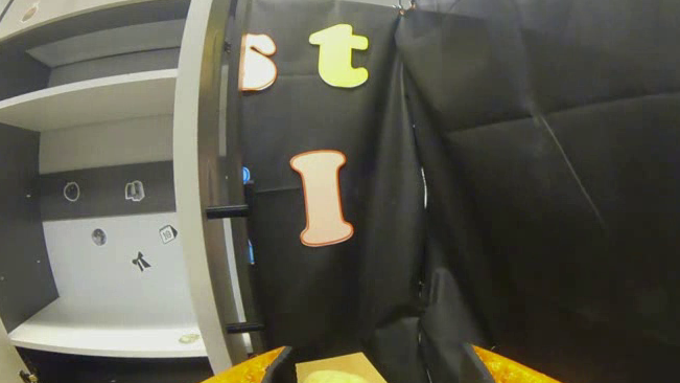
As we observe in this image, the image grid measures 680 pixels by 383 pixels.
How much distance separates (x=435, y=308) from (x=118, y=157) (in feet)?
3.268

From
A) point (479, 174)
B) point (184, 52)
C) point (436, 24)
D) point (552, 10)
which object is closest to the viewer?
point (184, 52)

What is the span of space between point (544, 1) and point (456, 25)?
1.058 ft

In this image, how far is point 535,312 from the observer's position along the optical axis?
0.567m

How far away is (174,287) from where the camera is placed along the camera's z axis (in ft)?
1.819

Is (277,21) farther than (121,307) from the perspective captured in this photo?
Yes

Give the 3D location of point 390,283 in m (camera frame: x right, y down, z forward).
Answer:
(0.160, 0.339, 1.044)

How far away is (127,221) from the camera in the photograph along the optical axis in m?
0.537

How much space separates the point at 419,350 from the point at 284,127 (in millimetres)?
933

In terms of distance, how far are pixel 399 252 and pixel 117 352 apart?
2.830ft

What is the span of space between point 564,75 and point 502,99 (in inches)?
6.76

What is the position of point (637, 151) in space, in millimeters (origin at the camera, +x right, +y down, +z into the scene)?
(401, -73, 320)

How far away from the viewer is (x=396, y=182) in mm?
1064

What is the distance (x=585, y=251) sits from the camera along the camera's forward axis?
0.432 meters

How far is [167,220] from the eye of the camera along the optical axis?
1.840ft

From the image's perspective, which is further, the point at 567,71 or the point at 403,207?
the point at 403,207

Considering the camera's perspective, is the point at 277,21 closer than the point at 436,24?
No

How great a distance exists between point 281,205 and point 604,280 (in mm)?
828

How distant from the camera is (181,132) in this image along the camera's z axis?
0.187 meters

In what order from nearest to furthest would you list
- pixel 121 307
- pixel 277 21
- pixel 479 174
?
pixel 121 307 → pixel 479 174 → pixel 277 21

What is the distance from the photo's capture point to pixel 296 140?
0.987 m

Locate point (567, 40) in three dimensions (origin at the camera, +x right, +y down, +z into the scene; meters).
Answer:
(0.364, -0.296, 0.408)

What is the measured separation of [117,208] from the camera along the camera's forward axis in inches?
20.93
